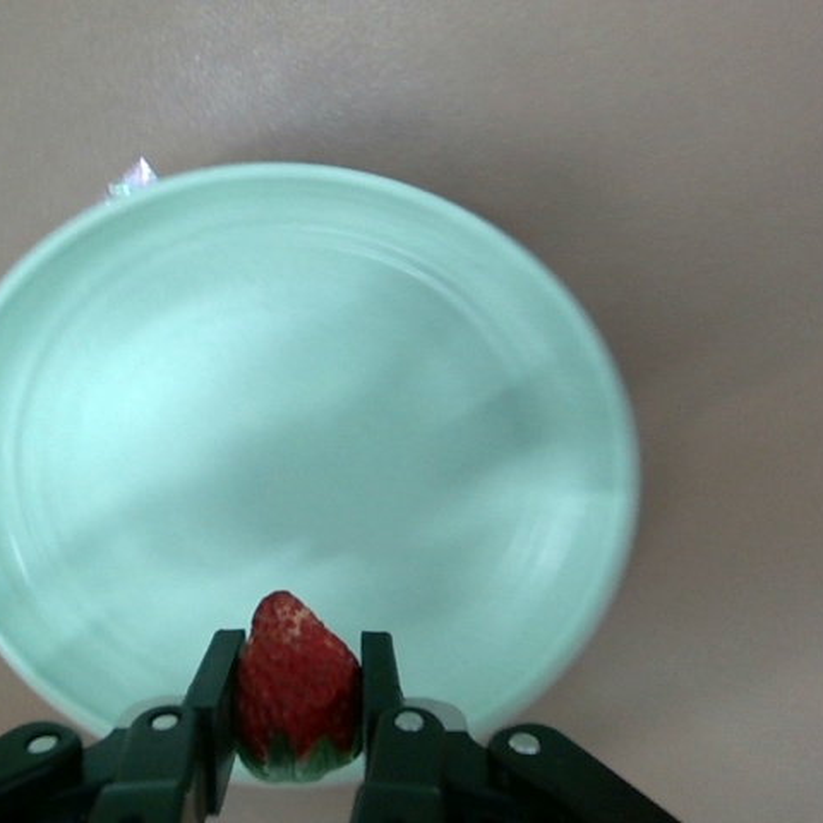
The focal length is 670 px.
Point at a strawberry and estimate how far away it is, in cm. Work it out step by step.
Location: (297, 678)
Edges: (298, 599), (298, 780)
Size in the image = 780 - 599 = 181 px
Actual size ≈ 3.5 cm
Depth = focal length · actual size / size in the image = 670 · 3.5 / 181 = 13.0 cm
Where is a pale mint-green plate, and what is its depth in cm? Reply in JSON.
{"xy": [256, 381], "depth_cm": 19.4}
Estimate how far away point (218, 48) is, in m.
0.168
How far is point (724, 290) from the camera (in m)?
0.194
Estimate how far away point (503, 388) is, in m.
0.195
